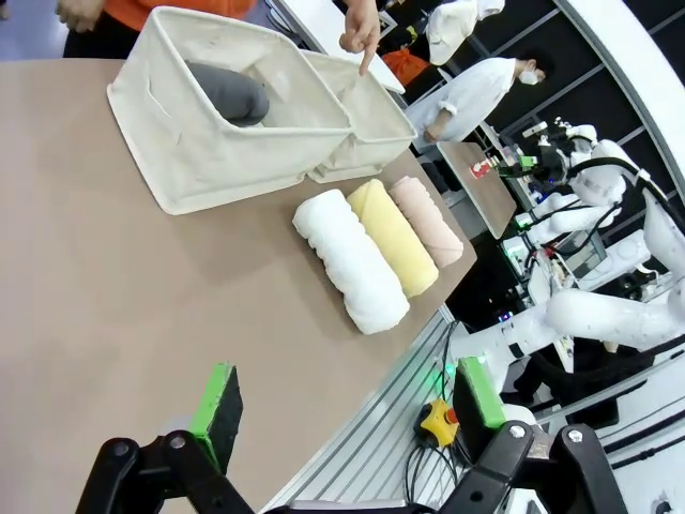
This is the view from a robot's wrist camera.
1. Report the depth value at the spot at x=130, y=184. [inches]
15.2 in.
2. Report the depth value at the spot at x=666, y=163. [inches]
103.9 in.
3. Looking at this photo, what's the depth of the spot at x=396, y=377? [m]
0.804 m.
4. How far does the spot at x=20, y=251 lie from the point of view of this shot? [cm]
26.3 cm.
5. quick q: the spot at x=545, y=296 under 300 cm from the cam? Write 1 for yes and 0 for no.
1
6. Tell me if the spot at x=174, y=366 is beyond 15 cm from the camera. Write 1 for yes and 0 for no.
1
